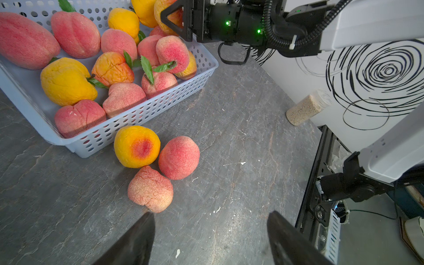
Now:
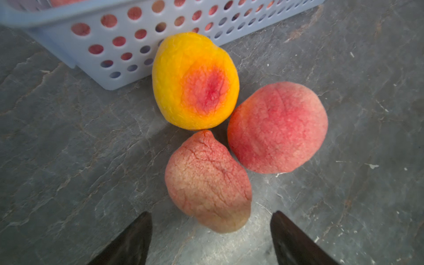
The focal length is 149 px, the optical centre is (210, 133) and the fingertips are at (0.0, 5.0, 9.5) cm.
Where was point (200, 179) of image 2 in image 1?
[145, 185]
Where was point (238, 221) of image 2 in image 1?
[165, 199]
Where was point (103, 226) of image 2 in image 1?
[91, 237]
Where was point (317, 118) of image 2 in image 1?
[190, 149]
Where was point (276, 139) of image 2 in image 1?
[175, 161]
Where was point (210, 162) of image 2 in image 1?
[149, 178]
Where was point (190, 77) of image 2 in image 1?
[134, 145]
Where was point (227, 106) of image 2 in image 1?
[154, 152]
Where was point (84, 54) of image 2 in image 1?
[80, 145]
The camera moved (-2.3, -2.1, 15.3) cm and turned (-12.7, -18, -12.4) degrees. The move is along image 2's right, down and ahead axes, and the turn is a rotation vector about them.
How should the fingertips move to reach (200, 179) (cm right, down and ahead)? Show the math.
Match in image 1: (145, 185)
Lens distortion: small, but non-square pixels can throw off triangulation
Depth ≈ 9.1 cm
Right of the camera ≈ -0.6 cm
Down from the camera ≈ 2.6 cm
Offset = (right, down, depth) - fingertips = (-0.6, 2.6, 9.1) - (0.0, 5.0, 9.5) = (-0.6, -2.4, -0.4) cm
Between the fingers? no
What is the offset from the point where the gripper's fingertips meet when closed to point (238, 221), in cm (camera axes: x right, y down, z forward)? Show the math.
Match in image 1: (165, 199)
Lens distortion: small
Corrected for the turn = (165, 199) rotated by (12.7, 18, 12.4) degrees = (206, 155)
Shift in y = 155 - 221 = -66 px
Pixels from centre = 155 - 133 = 22 px
Depth = (focal length · move down - pixels from centre · move ahead) / shift = (149 · (-2.1) - 22 · 15.3) / (-66) = (-312.9 - 336.6) / (-66) = -649.5 / (-66) = 9.8 cm
Right of the camera ≈ 1.9 cm
Down from the camera ≈ 5.4 cm
Offset = (right, down, depth) - fingertips = (1.9, 5.4, 9.8) - (0.0, 5.0, 9.5) = (1.9, 0.4, 0.3) cm
Between the fingers? yes
